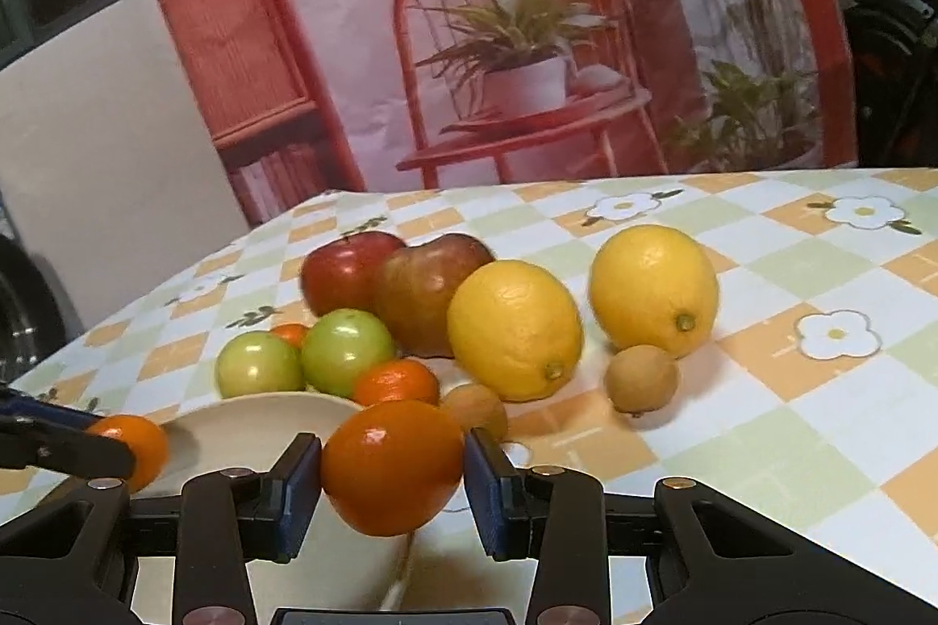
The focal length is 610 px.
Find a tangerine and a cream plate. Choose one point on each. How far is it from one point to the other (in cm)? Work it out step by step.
Tangerine: at (390, 466), depth ≈ 13.2 cm
Cream plate: at (341, 568), depth ≈ 19.3 cm
Difference across the image ≈ 5.7 cm
Depth difference = 19.3 − 13.2 = 6.1 cm
Straight-line distance = √(difference across the image² + depth difference²) = √(5.7² + 6.1²) = 8.3 cm
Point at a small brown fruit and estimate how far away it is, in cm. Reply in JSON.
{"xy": [642, 379], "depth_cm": 20.9}
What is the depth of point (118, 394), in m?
0.409
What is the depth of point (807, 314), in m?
0.228
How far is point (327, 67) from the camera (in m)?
0.916
